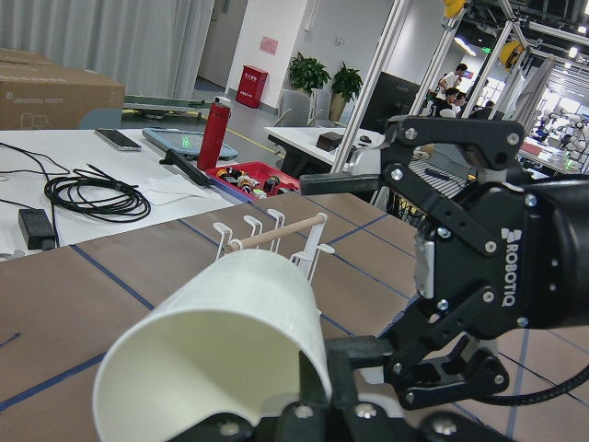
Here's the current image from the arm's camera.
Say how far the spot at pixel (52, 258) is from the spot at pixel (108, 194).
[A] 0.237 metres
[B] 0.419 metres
[B] 0.419 metres
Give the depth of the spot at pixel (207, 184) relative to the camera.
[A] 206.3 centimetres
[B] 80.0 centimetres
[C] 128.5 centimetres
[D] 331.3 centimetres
[C] 128.5 centimetres
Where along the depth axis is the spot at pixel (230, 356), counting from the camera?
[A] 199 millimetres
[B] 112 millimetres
[A] 199 millimetres
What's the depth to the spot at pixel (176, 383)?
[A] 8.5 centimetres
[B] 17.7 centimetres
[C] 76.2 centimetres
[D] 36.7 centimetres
[B] 17.7 centimetres
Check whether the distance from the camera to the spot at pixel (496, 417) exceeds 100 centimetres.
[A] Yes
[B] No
[B] No
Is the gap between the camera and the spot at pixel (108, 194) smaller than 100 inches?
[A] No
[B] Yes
[B] Yes
